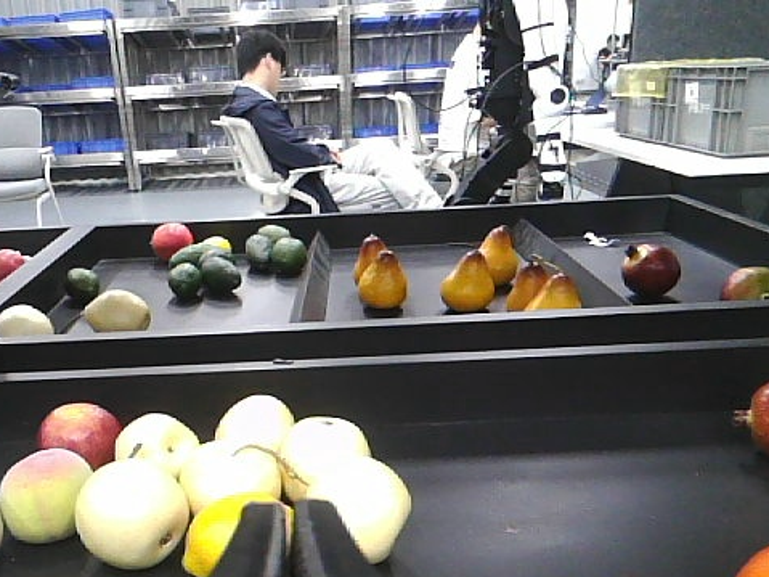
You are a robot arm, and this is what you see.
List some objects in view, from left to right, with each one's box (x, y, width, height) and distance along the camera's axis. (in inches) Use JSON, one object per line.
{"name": "red apple", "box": [37, 402, 85, 67], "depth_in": 28.6}
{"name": "red apple", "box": [151, 222, 43, 40], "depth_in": 59.6}
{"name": "yellow orange pear", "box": [353, 235, 36, 49], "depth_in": 48.7}
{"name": "yellow orange pear", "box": [358, 249, 50, 61], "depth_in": 45.9}
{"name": "yellow orange pear", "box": [440, 249, 54, 63], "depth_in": 44.8}
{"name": "yellow orange pear", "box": [478, 225, 44, 61], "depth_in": 48.4}
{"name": "yellow orange pear", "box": [506, 260, 43, 52], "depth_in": 41.2}
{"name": "yellow orange pear", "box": [525, 273, 58, 37], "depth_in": 39.0}
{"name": "red apple", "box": [621, 244, 60, 55], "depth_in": 44.5}

